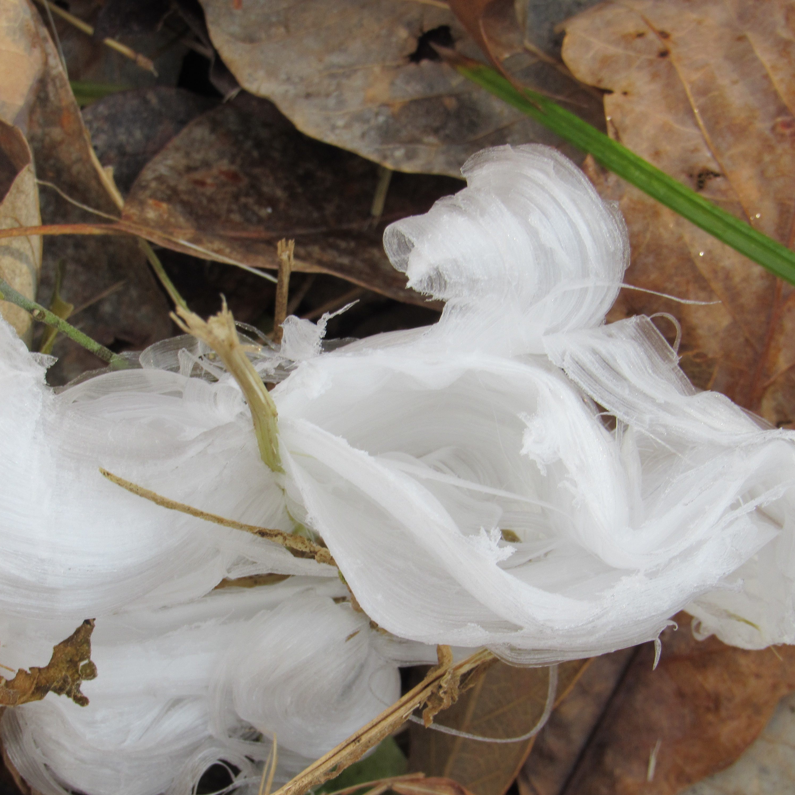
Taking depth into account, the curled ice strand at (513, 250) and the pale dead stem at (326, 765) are 5.1 centimeters apart.
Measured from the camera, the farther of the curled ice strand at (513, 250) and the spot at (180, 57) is the spot at (180, 57).
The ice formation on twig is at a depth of 9.4 centimeters.
